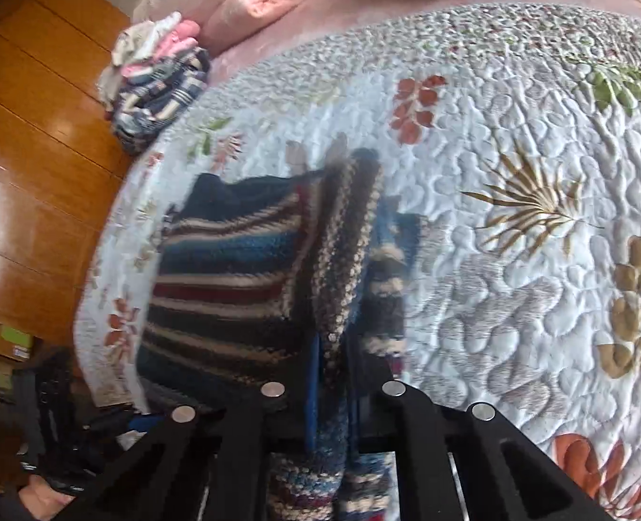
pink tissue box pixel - Pink tissue box not found
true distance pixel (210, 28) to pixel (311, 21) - 14.9 inches
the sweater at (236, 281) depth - 7.2 inches
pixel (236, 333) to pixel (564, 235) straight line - 8.4 inches
